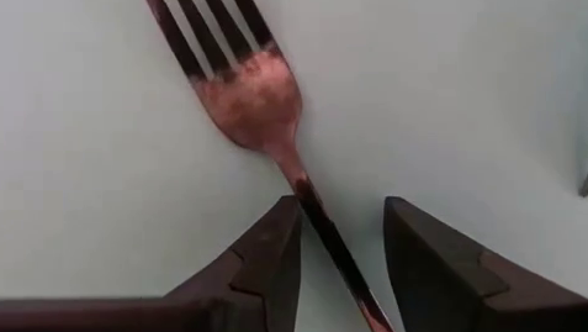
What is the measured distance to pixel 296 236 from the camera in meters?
0.097

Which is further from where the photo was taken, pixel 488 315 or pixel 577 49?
pixel 577 49

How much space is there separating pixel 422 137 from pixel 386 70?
0.070 ft

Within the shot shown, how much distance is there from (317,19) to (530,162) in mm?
73

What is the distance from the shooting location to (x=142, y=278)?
111mm

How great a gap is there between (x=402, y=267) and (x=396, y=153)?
0.035 meters

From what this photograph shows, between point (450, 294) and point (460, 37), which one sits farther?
point (460, 37)

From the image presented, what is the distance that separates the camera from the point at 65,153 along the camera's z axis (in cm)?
11.1

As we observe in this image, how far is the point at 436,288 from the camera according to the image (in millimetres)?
72

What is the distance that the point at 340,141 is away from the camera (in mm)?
112

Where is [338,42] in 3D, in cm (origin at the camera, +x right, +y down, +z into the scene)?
(1.2, -3.5, 11.2)

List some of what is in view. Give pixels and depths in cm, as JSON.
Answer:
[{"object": "dark fork", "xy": [257, 88], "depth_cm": 11.0}]

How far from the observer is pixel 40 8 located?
110 millimetres

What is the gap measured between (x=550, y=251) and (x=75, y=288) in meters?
0.133

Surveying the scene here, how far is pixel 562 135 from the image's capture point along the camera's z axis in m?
0.113

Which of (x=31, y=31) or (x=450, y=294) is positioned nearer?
(x=450, y=294)

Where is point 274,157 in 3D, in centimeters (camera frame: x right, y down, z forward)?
(-0.5, -0.2, 11.1)

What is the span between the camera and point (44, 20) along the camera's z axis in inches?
4.34
